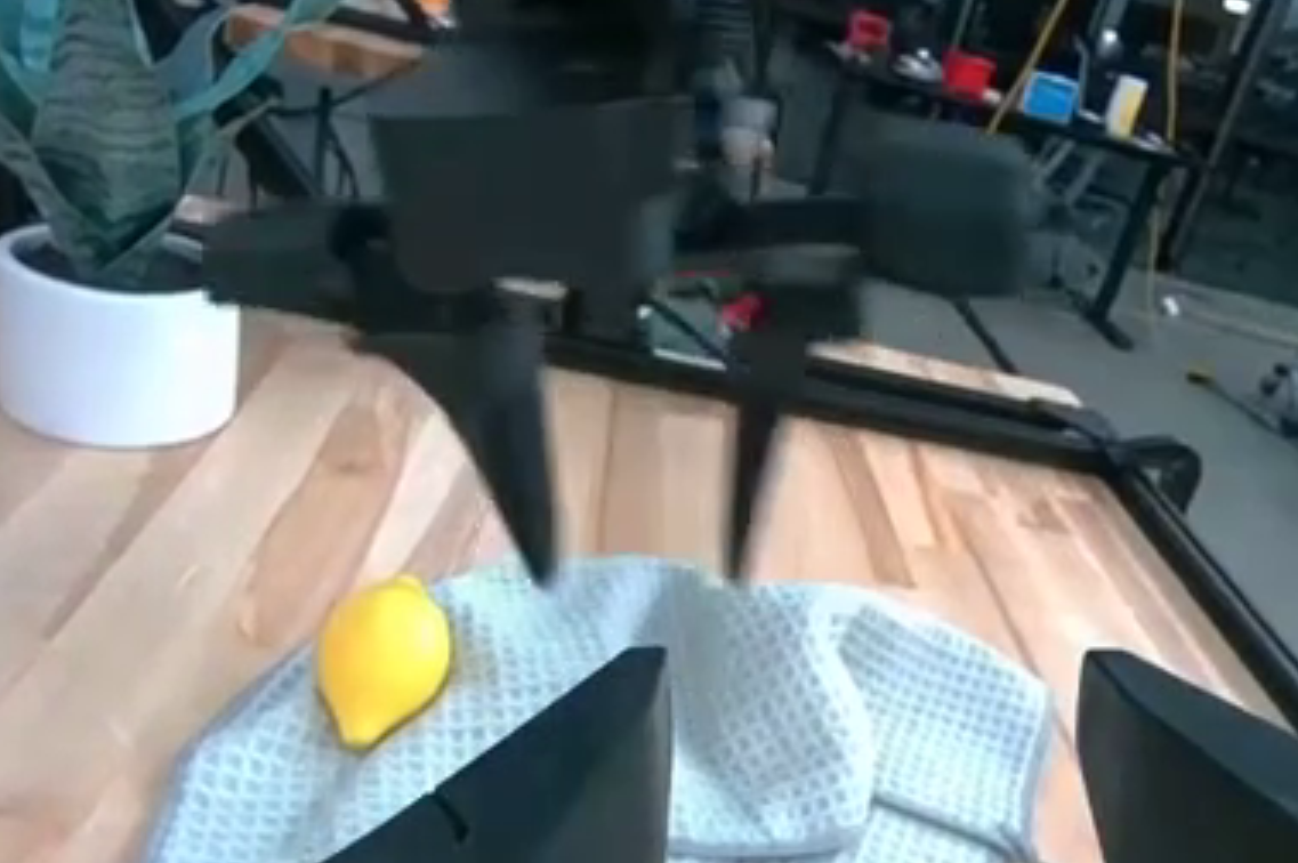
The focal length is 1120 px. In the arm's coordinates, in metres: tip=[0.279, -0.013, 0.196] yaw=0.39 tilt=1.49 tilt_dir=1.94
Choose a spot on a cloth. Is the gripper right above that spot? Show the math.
Cloth: pixel (861, 727)
Spot straight below the gripper: below the image
Offset right in the image ≈ 0.061 m
Offset up in the image ≈ 0.262 m
Image right, in the arm's axes = (cos(yaw), sin(yaw)) = (cos(0.39), sin(0.39)) = (0.925, 0.380)
Image up, in the arm's axes = (-sin(yaw), cos(yaw)) = (-0.380, 0.925)
Move = offset right * image right + offset up * image up = 0.061 * (0.925, 0.380) + 0.262 * (-0.380, 0.925) = (-0.043, 0.266) m
Target = tip + move = (0.279, -0.013) + (-0.043, 0.266) = (0.236, 0.253) m
Length of the move = sqrt((-0.043)^2 + 0.266^2) = 0.269 m
Lined up (within 0.02 m)? 0.269 >= 0.02, so no
